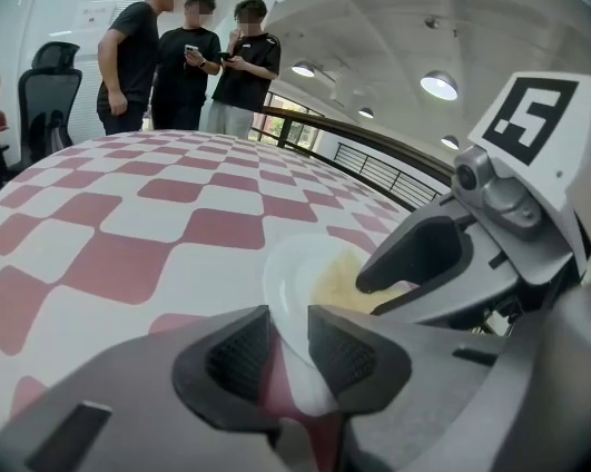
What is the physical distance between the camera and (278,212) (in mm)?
247

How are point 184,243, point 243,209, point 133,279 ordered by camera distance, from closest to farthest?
1. point 133,279
2. point 184,243
3. point 243,209

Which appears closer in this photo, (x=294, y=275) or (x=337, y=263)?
(x=294, y=275)

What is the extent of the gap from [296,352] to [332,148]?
6766 mm

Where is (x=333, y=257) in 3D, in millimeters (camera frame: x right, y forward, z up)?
(44, 192, -25)

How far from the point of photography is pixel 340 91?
379.3 centimetres

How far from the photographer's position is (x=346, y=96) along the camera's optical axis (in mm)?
3928

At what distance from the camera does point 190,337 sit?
0.209 feet

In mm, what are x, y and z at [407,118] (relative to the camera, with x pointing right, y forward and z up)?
(3318, 3734, 3337)

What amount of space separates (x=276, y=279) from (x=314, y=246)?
69 millimetres

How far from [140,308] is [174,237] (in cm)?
7.7

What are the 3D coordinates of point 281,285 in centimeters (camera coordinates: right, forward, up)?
(-1.2, 14.0, -4.2)

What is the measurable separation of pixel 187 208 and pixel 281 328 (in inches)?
6.81

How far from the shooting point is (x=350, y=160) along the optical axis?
577.8 centimetres

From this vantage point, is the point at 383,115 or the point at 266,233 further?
the point at 383,115

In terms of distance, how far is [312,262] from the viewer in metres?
0.176

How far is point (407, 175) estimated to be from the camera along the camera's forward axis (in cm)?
451.3

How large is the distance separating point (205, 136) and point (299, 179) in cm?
45.6

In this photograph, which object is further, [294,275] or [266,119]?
[266,119]

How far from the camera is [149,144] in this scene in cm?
32.4

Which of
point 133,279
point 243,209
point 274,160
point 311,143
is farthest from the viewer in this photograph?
point 311,143

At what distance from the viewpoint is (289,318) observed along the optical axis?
0.393 feet
